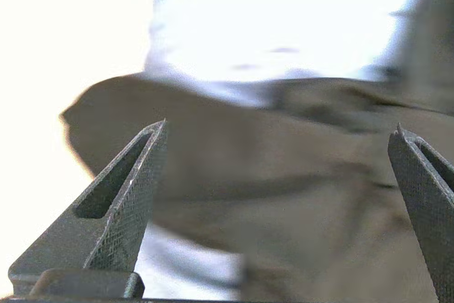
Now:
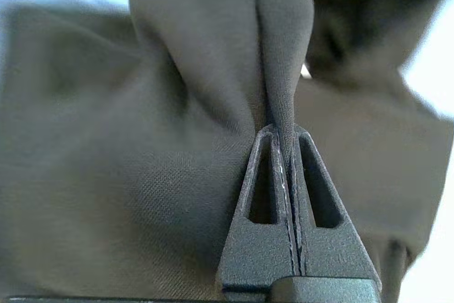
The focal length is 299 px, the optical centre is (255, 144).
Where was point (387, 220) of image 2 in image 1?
out of view
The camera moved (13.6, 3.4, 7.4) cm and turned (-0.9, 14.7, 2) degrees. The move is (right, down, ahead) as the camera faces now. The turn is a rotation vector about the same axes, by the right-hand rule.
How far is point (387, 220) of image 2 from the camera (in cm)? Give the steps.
Same point in image 1: out of view, so can't triangulate
Estimated depth: about 36.3 cm
